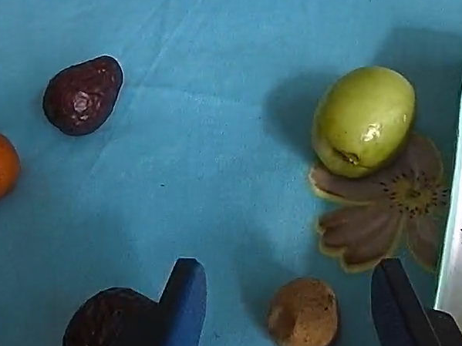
Planning a pinch grasp on the green fruit at pixel (365, 115): how wide is it? Measure in mm. Answer: ~37 mm
Distance from the green fruit at pixel (365, 115) to the small tan fruit at pixel (305, 303)? Measure in mm. Answer: ~73 mm
Find the distance between the green fruit at pixel (365, 115) and the camera. Measure in mm. Answer: ~174 mm
How far away from the viewer does the small tan fruit at pixel (305, 303) sit? Measure in mm. Answer: ~138 mm
